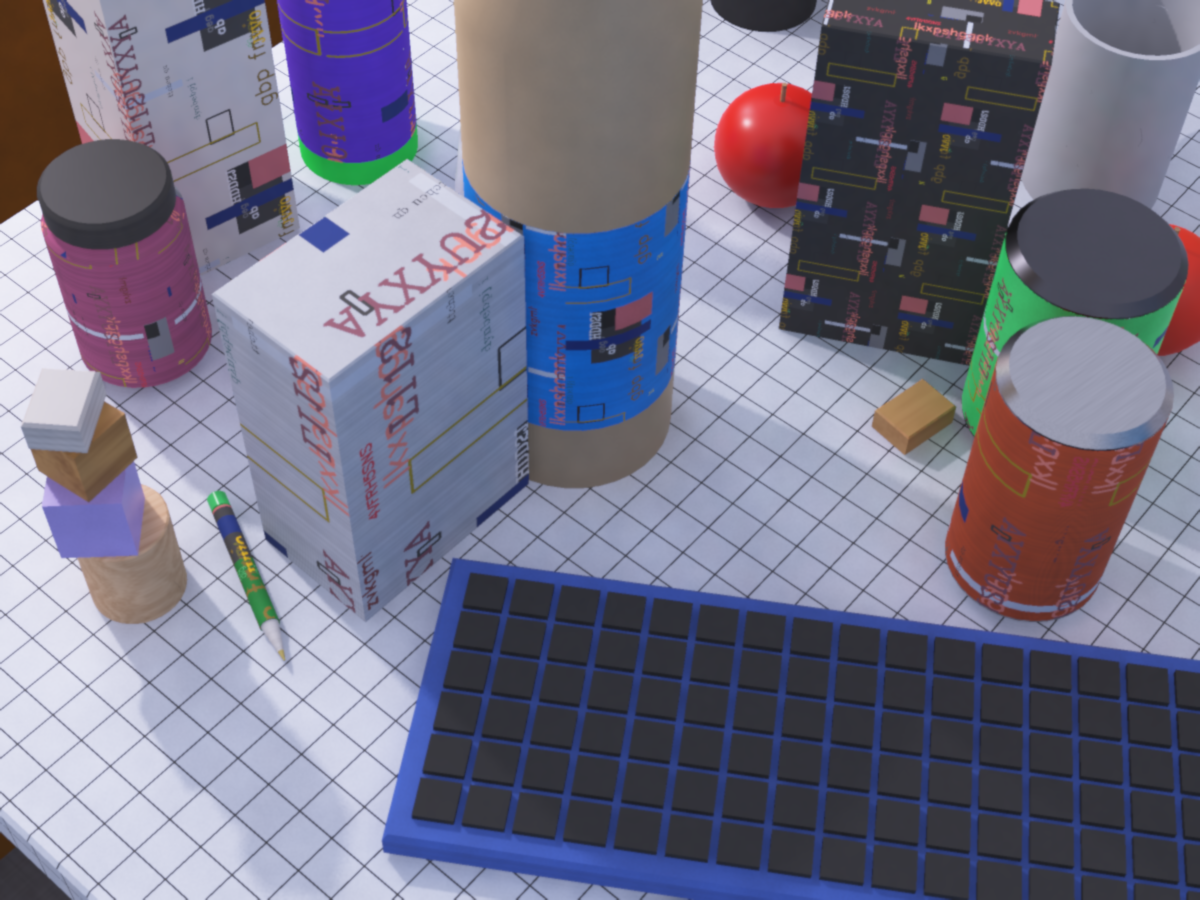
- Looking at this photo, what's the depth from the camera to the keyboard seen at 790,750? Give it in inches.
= 26.9
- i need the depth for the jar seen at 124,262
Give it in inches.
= 29.3
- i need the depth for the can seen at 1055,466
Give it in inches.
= 26.0
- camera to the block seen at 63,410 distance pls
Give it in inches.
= 25.4
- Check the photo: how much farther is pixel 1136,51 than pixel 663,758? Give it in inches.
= 8.0
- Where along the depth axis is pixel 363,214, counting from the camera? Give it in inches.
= 26.3
